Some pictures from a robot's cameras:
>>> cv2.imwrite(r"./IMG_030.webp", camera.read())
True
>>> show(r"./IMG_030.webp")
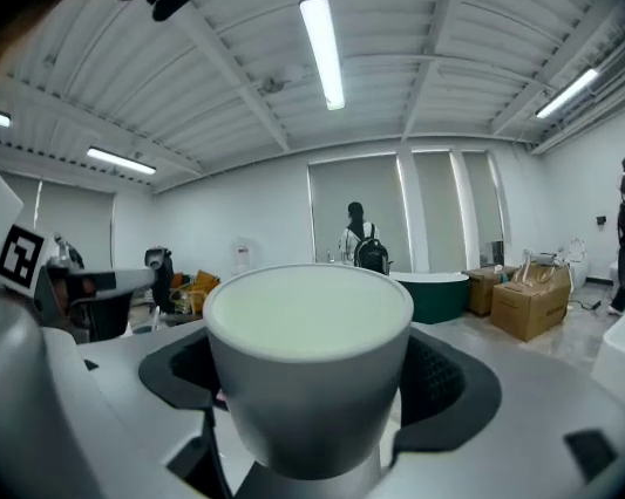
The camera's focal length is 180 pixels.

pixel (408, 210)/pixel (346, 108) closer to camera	pixel (346, 108)
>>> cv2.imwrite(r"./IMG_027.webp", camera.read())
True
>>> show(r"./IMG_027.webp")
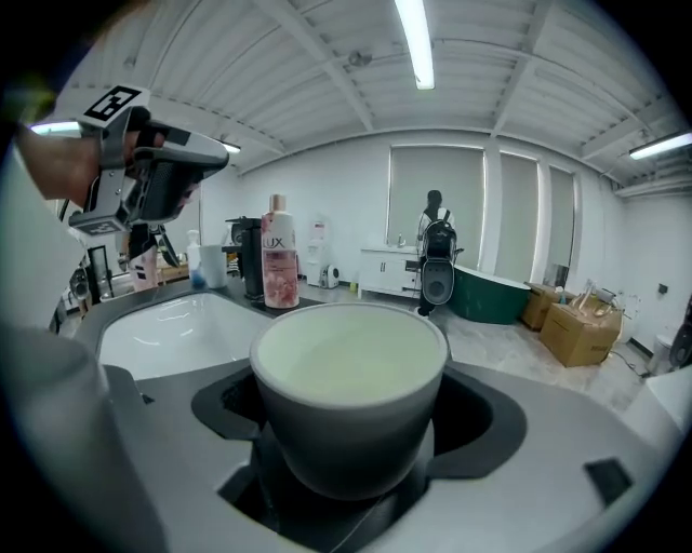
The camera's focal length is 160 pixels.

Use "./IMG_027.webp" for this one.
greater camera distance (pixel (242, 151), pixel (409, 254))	pixel (242, 151)
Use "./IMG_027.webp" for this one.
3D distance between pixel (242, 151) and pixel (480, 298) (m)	6.47
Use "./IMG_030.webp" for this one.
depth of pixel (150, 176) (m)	3.64
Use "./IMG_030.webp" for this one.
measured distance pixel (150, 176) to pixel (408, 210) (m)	6.60
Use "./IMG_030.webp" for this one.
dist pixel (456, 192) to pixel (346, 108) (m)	2.81
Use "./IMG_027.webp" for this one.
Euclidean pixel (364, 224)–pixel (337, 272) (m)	1.32
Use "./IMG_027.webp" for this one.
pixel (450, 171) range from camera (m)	2.63
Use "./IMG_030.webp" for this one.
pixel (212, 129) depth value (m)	2.51
